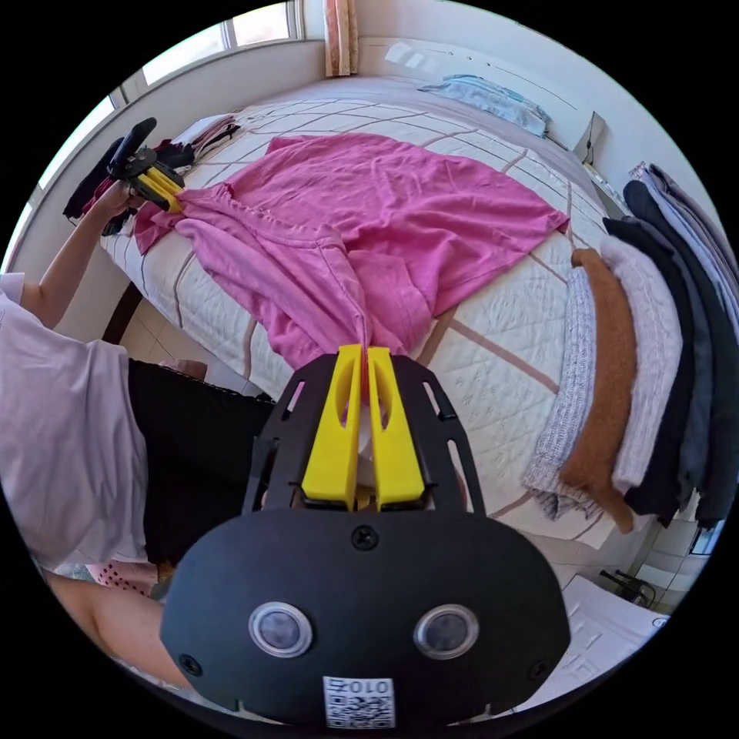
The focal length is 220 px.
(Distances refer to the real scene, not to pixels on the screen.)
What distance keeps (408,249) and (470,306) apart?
0.304 feet

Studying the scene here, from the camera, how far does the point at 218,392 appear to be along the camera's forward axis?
0.917 ft

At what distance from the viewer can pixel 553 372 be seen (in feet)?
0.620

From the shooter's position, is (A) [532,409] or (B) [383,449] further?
(A) [532,409]

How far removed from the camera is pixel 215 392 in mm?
280

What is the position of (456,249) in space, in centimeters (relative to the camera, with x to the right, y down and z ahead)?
(9.9, -14.5, 21.1)

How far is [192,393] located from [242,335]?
0.487 feet

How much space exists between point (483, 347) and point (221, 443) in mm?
345

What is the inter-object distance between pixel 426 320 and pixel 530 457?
17.3 cm

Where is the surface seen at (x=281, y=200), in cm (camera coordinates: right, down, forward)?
(-12.4, -24.5, 22.7)

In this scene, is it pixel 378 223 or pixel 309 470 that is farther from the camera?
pixel 378 223

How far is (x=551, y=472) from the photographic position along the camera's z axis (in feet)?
0.481

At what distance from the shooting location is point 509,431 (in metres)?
0.179

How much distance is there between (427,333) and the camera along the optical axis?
199mm

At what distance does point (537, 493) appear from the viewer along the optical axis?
163mm

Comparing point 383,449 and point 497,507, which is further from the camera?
point 497,507

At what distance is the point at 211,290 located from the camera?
0.217 m

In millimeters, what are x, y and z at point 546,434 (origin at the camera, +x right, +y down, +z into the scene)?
(173, 57, 165)

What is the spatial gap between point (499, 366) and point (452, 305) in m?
0.076

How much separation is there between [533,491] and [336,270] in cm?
28.6

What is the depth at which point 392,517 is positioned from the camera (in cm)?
4.9
